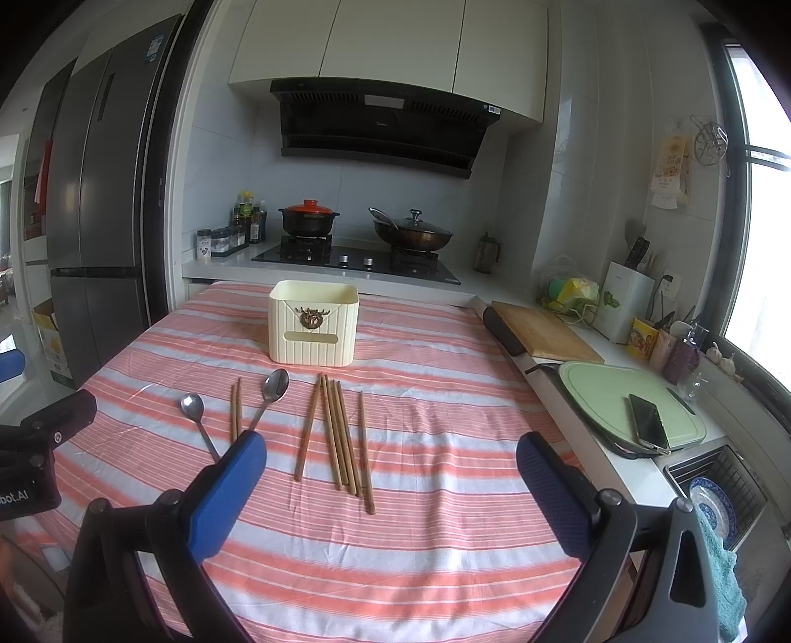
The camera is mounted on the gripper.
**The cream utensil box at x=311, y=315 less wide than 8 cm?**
No.

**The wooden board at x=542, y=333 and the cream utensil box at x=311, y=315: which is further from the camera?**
The wooden board.

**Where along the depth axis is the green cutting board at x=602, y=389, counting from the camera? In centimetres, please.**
About 46.6 cm.

